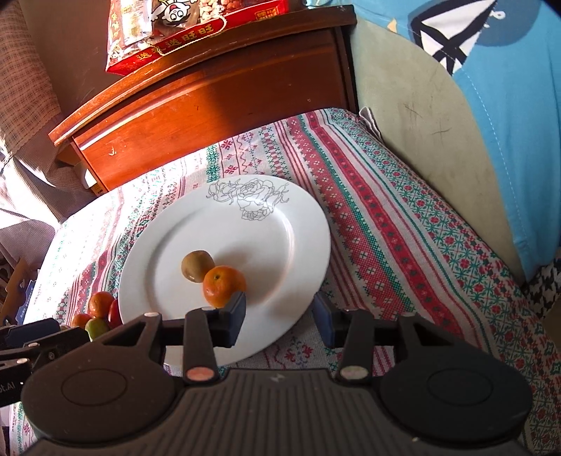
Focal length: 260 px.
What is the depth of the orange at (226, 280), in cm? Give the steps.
Physical size ≈ 3.2 cm
Endpoints: (204, 297), (239, 272)
Size in pixels = sqrt((239 - 204)^2 + (297 - 272)^2) = 43 px
Depth = focal length * physical size / size in pixels = 260 * 3.2 / 43 = 19.3 cm
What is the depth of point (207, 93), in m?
0.312
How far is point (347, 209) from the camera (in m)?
0.226
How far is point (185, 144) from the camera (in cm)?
36.4
